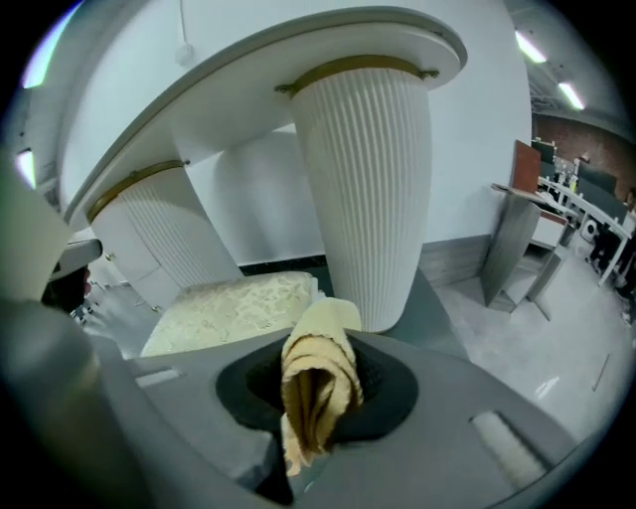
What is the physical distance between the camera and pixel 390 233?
26.4 centimetres

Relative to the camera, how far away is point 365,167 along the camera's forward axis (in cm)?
20.2

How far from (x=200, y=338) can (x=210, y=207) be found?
753 mm

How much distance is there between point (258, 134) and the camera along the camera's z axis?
483 mm

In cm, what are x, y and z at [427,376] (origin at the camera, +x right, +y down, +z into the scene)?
(4.2, 4.7, 4.0)

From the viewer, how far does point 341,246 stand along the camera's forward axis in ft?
1.07

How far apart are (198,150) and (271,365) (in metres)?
0.62

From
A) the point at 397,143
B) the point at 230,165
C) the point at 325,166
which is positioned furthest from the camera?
the point at 230,165

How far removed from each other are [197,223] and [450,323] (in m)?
1.01

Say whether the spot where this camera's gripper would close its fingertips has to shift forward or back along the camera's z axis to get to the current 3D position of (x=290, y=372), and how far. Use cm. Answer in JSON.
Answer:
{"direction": "back", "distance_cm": 4.3}

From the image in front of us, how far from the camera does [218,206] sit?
2.237 feet

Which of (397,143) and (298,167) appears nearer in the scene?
(397,143)

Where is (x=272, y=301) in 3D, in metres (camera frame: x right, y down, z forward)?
(-0.066, 0.068, 0.208)

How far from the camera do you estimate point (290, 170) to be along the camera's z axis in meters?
0.59

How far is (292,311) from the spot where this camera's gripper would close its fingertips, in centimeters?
9.4

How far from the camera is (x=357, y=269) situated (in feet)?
1.12

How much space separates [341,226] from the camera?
0.29 m

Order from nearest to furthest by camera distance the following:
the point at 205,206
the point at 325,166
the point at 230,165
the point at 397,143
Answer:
the point at 397,143 → the point at 325,166 → the point at 230,165 → the point at 205,206

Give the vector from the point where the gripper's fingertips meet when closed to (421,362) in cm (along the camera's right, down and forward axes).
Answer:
(5.2, -0.6, -5.7)

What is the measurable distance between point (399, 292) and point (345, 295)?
0.524 ft

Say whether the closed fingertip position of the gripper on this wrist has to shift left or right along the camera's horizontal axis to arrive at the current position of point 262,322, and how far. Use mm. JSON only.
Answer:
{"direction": "left", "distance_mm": 66}

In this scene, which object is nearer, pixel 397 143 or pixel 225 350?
pixel 225 350

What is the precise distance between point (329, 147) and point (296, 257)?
69.9 centimetres

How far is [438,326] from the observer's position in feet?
1.54

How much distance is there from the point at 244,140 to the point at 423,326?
1.05 meters

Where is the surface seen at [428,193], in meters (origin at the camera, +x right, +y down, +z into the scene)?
(0.216, -0.120, 0.242)

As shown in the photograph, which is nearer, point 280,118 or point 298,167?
point 280,118
